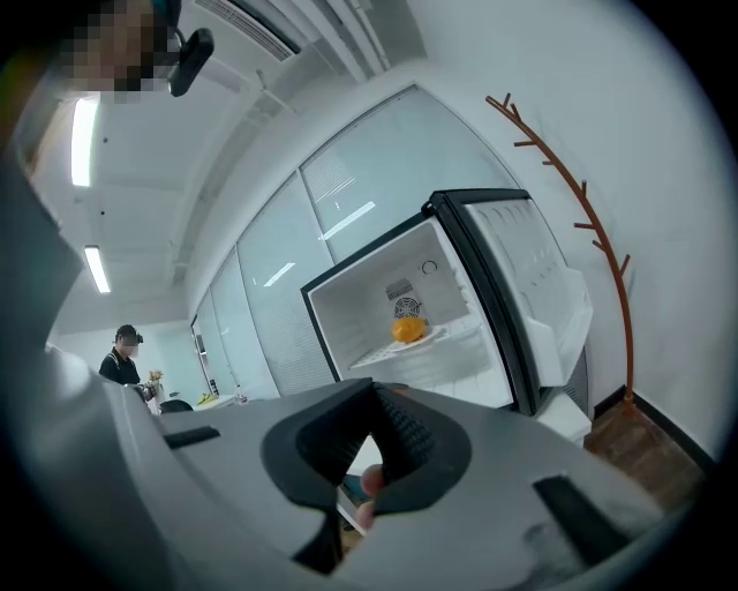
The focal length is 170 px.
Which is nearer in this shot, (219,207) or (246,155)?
(246,155)

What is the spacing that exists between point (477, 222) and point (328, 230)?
3.126 feet

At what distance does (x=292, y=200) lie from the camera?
1.208 meters

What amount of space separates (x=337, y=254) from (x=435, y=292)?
0.688 meters

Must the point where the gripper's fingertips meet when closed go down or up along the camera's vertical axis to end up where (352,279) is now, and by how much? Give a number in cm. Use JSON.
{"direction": "up", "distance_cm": 8.6}

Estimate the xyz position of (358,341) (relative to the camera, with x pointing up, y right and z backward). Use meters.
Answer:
(-0.160, -0.039, -0.553)

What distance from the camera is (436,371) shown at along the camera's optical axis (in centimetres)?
52.1

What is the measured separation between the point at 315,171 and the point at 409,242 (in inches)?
46.09

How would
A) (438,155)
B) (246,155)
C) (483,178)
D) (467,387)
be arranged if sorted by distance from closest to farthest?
(467,387) → (483,178) → (438,155) → (246,155)

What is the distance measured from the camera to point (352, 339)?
1.747ft

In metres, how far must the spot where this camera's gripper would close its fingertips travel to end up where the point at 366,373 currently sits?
0.448

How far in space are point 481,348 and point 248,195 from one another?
2.280 meters

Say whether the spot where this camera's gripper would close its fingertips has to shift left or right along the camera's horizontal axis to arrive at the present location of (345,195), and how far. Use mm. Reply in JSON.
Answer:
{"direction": "left", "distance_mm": 146}

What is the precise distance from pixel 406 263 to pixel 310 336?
2.950 feet

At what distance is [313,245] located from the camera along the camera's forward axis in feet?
3.656

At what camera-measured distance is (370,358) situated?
474mm

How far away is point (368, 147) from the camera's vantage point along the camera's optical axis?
0.918 meters

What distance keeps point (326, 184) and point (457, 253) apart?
1105 mm

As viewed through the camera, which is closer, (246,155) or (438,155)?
(438,155)

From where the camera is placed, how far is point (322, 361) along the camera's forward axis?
112.3 centimetres

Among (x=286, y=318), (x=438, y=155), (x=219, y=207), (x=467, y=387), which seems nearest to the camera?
(x=467, y=387)

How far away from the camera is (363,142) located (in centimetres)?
93.1

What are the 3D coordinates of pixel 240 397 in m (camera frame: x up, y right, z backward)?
(-1.144, -1.402, -1.449)

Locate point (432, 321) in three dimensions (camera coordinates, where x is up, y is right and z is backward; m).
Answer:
(-0.093, 0.199, -0.527)

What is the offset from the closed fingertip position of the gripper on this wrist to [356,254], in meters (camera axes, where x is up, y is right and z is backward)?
(0.141, -0.023, -0.292)

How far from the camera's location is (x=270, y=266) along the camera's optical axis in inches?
52.51

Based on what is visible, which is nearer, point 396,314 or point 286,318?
point 396,314
